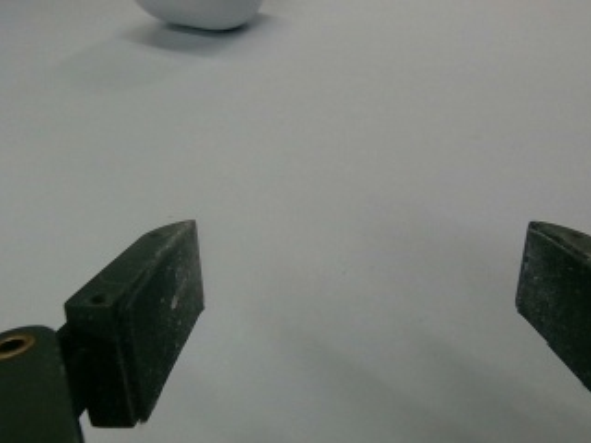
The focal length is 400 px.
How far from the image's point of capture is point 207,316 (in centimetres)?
14.5

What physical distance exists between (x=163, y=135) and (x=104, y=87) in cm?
10.6

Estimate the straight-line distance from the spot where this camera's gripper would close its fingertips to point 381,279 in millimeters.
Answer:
36

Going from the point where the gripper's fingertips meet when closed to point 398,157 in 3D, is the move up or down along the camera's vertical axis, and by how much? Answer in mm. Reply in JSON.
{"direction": "up", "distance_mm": 37}

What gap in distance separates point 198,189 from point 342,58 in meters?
0.145

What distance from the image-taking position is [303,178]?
7.46 inches

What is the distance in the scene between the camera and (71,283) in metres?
0.171

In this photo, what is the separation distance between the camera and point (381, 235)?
0.156m

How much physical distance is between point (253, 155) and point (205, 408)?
0.413 ft

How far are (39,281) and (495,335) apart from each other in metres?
0.177

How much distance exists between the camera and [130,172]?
0.724 feet

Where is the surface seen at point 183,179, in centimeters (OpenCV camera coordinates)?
(-5.6, -2.1, 20.7)

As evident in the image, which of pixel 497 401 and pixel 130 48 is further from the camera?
pixel 130 48

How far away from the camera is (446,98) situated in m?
0.215

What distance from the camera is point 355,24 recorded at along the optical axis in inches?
12.25

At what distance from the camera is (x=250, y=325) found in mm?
139

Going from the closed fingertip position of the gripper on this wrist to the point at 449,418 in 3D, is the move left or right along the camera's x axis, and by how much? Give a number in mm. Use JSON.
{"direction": "right", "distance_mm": 24}

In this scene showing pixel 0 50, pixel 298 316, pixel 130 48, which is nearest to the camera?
pixel 298 316

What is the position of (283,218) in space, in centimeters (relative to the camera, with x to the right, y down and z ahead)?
(-0.5, -0.1, 17.3)

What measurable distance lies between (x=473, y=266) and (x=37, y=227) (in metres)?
0.198

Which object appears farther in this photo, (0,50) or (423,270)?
(0,50)

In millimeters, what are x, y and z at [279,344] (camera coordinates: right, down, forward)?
(-5, 40, 132)

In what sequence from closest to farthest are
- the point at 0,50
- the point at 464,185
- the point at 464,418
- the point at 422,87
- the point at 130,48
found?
the point at 464,418 → the point at 464,185 → the point at 422,87 → the point at 130,48 → the point at 0,50

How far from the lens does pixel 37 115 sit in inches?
11.62

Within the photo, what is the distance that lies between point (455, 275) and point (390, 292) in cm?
2.3

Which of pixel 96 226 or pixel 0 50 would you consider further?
pixel 0 50

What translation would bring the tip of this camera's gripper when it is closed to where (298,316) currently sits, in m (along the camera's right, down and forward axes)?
(-0.017, 0.026, 0.027)
